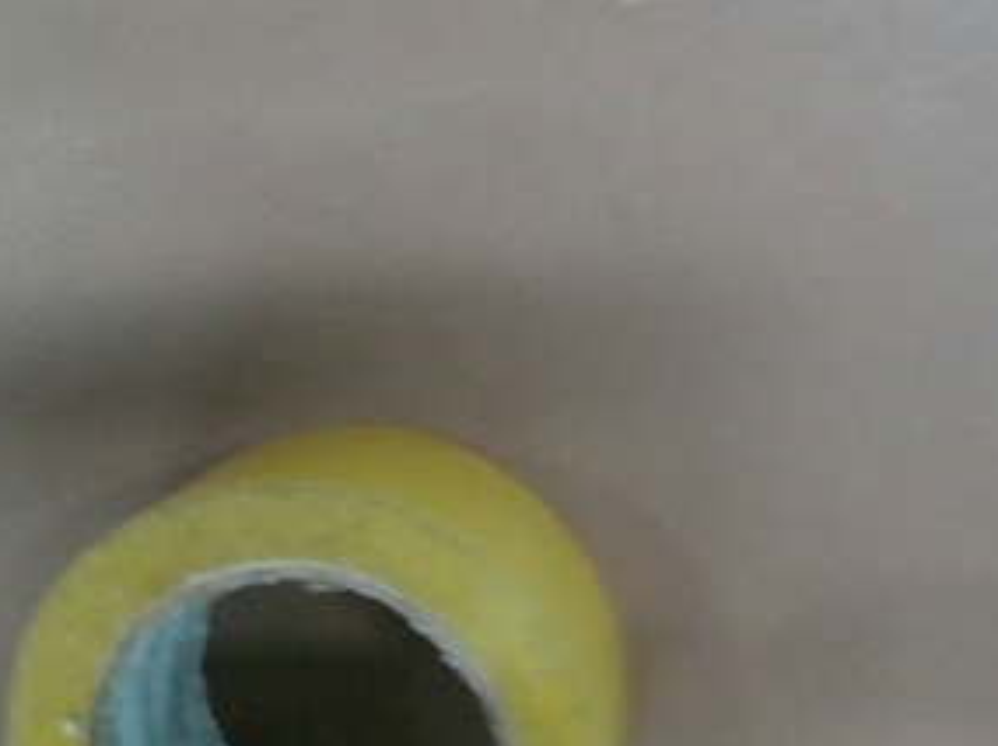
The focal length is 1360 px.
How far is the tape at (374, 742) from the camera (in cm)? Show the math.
Real size ≈ 10.6 cm
Edges: (8, 742), (618, 742)
Size in the image = 618 - 8 = 610 px
Depth = focal length × real size / size in the image = 1360 × 10.6 / 610 = 23.6 cm
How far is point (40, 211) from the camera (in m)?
0.266
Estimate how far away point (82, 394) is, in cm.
27.1
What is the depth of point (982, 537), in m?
0.265
